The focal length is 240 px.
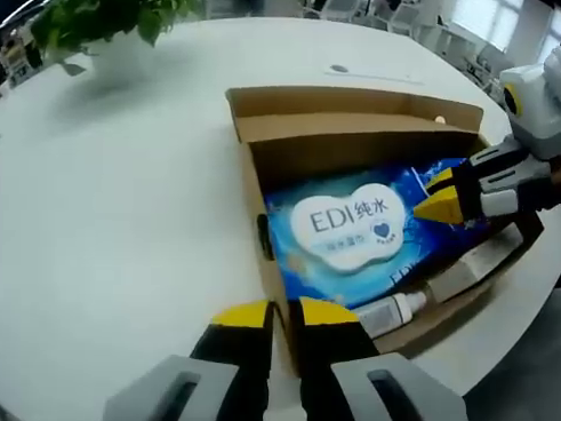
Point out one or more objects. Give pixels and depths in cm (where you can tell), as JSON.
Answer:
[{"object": "small white tube", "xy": [397, 312], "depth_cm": 16.0}, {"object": "open cardboard shoe box", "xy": [355, 108], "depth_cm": 32.6}, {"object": "potted plant", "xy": [117, 1]}, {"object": "soft blue wipes pack", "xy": [351, 223], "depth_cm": 19.8}]

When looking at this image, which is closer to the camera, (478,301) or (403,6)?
(478,301)

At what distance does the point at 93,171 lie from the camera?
25.2cm

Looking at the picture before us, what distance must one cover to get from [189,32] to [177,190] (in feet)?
2.29

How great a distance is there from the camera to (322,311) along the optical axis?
0.09 metres

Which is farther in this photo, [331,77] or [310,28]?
[310,28]

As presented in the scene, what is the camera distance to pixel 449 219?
167mm

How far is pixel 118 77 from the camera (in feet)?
1.18

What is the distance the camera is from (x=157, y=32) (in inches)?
10.80

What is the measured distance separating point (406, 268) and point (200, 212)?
199mm

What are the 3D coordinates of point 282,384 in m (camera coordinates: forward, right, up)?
(0.152, 0.001, -0.136)

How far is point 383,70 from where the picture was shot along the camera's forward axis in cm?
49.6

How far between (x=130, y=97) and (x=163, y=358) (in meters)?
0.43

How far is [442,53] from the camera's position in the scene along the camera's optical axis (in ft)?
10.26

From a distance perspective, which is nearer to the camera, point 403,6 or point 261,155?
point 261,155

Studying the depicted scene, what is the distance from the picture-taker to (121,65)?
0.34 meters

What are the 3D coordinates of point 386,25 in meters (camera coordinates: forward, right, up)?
(2.145, 1.338, 2.286)

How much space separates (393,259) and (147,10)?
0.48 meters
